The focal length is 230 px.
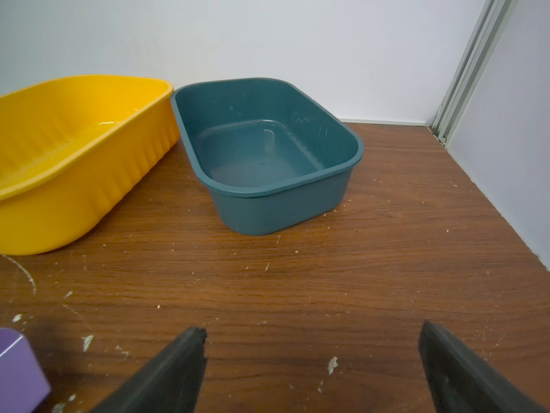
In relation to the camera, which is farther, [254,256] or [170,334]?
[254,256]

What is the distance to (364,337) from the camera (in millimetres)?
166

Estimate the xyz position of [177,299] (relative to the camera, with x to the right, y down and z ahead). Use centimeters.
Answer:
(-7.6, 6.9, 19.5)

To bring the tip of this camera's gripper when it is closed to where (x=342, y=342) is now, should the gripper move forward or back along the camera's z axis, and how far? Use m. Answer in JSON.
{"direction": "forward", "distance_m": 0.070}

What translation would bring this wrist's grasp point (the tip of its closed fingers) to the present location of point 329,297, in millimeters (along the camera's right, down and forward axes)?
(33, 20, 95)

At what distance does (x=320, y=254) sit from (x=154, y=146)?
223mm

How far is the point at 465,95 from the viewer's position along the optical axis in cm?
38.6

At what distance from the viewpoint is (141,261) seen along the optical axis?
8.73 inches

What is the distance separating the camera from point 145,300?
0.20m

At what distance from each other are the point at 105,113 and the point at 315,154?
0.31 meters

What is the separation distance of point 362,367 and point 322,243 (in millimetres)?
102

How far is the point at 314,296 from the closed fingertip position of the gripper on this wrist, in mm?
100

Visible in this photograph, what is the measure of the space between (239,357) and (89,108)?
1.253 feet

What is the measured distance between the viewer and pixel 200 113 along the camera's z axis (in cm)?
35.0

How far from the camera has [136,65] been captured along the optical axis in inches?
16.65

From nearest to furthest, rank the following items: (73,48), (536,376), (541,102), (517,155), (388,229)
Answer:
(536,376) < (388,229) < (541,102) < (517,155) < (73,48)

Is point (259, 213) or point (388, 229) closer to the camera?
point (259, 213)

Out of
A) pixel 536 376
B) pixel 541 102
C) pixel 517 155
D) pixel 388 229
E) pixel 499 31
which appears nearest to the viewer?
pixel 536 376

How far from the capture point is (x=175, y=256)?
0.22 meters

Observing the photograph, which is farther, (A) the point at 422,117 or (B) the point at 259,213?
(A) the point at 422,117

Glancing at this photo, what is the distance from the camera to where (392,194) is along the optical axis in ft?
0.92

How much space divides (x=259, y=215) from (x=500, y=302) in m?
0.22

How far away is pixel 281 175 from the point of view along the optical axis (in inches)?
11.86

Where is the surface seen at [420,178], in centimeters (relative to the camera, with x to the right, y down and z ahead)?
(20.3, -3.6, 30.1)

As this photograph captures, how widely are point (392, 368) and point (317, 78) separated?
41.5cm

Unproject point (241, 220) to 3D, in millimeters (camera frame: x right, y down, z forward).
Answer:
(-30, 12, 221)

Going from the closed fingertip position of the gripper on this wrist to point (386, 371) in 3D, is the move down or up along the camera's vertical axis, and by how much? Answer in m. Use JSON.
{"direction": "down", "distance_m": 0.054}
